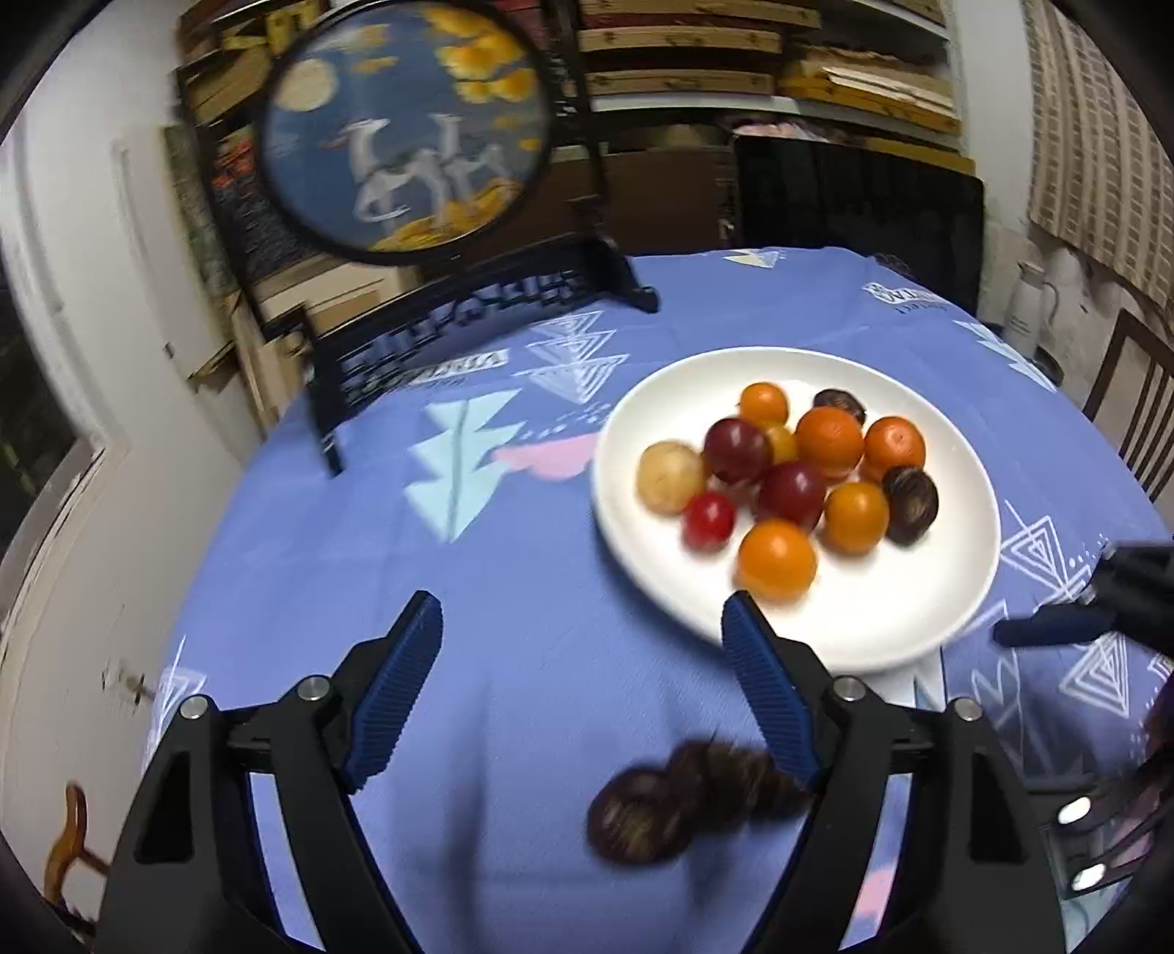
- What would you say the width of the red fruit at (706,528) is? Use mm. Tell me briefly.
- In reality, the red fruit at (706,528) is 27mm wide.
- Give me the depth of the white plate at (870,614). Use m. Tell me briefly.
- The camera is separated from the white plate at (870,614) by 0.186m.
